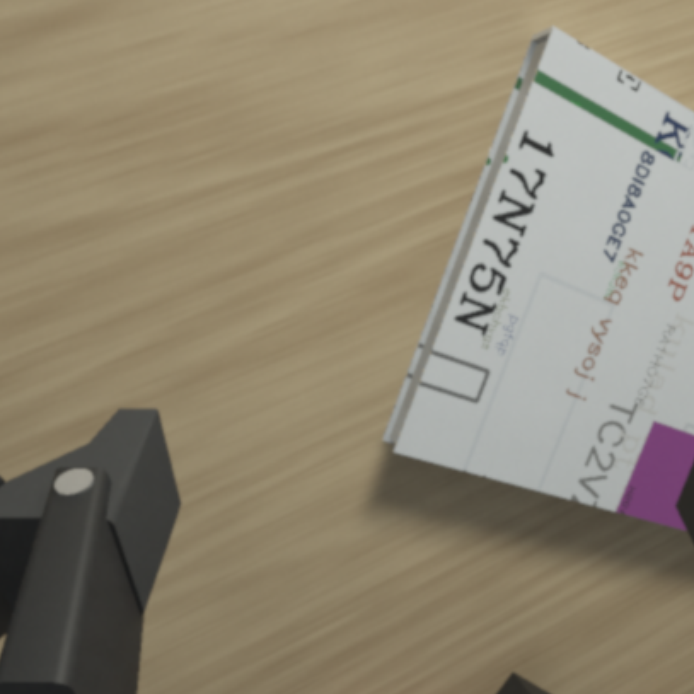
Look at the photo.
how far between pixel <648, 391> and the book near <633, 299>
Report lengths in millimeters. Answer: Just about 37 mm.
dist pixel <641, 324> to pixel <575, 594> in millimeters? Answer: My estimate is 116 mm.
depth of the book near <633, 299>
Report lengths in millimeters. Answer: I'd estimate 229 mm.
Depth check: which is nearer the camera, pixel <239, 21> or pixel <648, 391>? Answer: Pixel <239, 21> is closest.
Which of pixel <251, 116> and pixel <505, 631> is at the front, depth-wise? Answer: Pixel <251, 116> is in front.
Checking: how far is pixel <575, 594> from my camera right now in millimeters? Answer: Depth: 265 mm.
please estimate depth for pixel <473, 161>
Report lengths in millimeters. Answer: Its depth is about 218 mm.
What's the distance to pixel <641, 324> from the camera position in millimeters? Answer: 232 mm, roughly.
